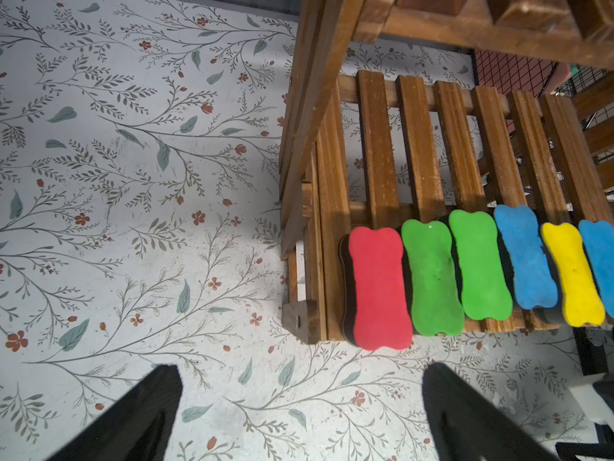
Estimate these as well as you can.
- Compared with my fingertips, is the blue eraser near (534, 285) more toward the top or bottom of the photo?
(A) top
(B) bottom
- (A) top
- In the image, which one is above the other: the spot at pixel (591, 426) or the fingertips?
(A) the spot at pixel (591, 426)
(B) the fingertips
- (B) the fingertips
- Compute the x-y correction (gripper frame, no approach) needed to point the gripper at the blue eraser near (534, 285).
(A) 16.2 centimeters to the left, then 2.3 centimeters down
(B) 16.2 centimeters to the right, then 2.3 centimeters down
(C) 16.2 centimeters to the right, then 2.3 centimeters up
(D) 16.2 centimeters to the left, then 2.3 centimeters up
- (B) 16.2 centimeters to the right, then 2.3 centimeters down
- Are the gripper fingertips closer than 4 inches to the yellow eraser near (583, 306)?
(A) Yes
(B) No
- (B) No
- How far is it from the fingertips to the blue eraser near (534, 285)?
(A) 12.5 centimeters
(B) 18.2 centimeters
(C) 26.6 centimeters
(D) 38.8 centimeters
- (B) 18.2 centimeters
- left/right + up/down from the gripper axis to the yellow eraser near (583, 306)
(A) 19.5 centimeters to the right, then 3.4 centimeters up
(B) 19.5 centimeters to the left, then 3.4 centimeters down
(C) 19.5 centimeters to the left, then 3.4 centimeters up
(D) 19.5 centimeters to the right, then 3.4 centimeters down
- (D) 19.5 centimeters to the right, then 3.4 centimeters down
